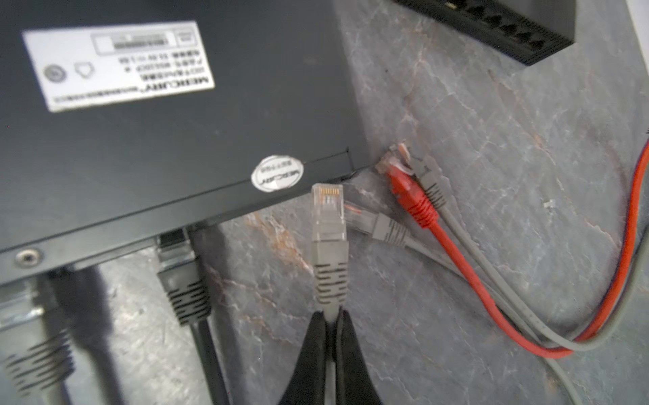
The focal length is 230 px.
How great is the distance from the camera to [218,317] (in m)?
0.103

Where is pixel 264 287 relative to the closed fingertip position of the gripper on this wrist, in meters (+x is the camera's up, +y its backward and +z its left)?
(0.009, -0.015, 0.029)

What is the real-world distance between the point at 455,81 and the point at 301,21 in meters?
0.113

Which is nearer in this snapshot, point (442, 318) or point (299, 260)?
point (299, 260)

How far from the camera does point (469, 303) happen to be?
0.153m

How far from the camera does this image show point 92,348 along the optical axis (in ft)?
0.288

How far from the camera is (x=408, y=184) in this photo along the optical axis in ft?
0.403

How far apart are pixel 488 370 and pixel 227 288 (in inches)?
7.18

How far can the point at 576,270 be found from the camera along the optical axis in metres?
0.195

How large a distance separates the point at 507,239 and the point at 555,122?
0.106 m

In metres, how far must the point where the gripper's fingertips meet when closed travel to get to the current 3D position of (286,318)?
0.028

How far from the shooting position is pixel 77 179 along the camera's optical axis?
69 millimetres

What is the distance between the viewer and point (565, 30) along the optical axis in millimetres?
149

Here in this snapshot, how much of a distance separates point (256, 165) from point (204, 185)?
0.062 ft

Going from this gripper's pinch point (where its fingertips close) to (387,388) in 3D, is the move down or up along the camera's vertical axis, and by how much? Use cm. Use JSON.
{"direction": "down", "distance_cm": 5.4}

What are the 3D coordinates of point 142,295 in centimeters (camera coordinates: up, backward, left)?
(-3.9, -9.3, 7.6)

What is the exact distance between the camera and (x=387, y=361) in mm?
131

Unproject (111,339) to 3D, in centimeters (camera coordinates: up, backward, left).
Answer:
(-5.3, -9.0, 8.5)

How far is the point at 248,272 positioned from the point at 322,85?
8.6cm

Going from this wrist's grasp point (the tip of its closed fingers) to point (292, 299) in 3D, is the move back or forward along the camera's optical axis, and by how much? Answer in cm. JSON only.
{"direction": "forward", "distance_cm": 1.9}

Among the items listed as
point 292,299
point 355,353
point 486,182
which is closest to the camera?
point 355,353

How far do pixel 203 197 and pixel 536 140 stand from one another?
234 mm

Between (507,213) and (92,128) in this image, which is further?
(507,213)

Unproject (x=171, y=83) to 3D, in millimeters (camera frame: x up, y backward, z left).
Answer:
(35, -77, 53)

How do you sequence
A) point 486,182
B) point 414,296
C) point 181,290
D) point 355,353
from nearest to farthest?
point 355,353 → point 181,290 → point 414,296 → point 486,182

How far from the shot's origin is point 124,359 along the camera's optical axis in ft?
0.299
